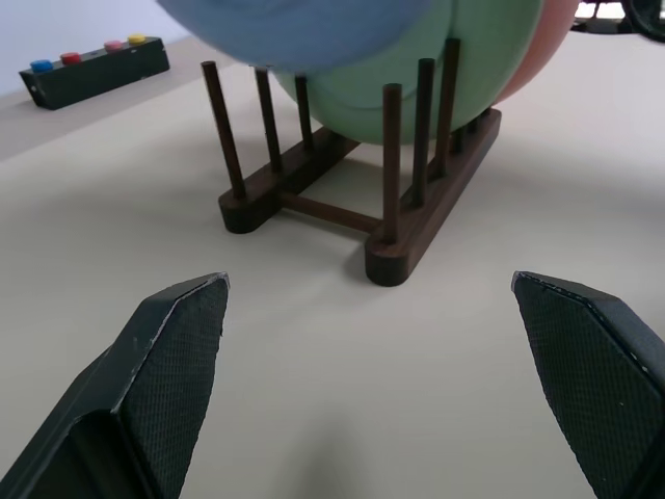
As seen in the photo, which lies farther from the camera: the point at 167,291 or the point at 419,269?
the point at 419,269
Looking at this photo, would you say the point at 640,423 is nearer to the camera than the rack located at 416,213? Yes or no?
yes
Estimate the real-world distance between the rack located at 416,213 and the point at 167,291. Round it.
17 centimetres
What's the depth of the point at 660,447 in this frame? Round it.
6 centimetres
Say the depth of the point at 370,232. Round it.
24 centimetres
